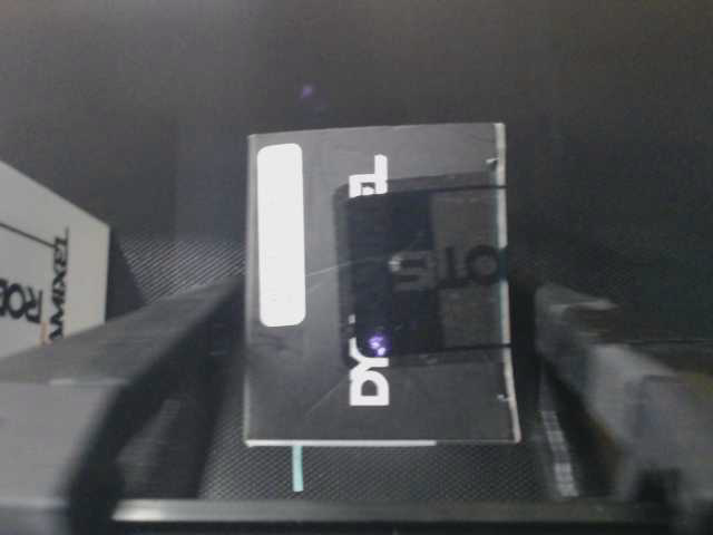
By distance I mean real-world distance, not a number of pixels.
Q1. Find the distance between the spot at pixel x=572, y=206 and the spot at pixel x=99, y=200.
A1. Approximately 127 mm

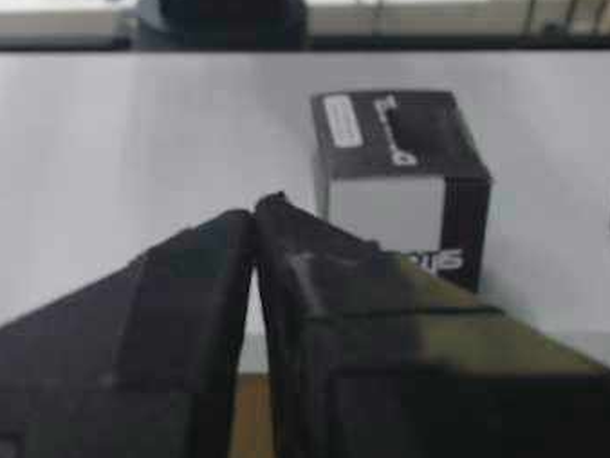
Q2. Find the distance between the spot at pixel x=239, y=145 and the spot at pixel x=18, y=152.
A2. Approximately 88 mm

